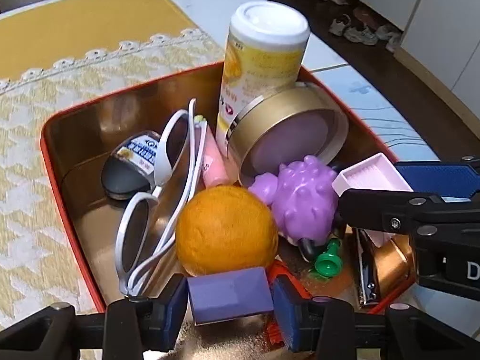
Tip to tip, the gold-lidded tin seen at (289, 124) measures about 7.2 centimeters.
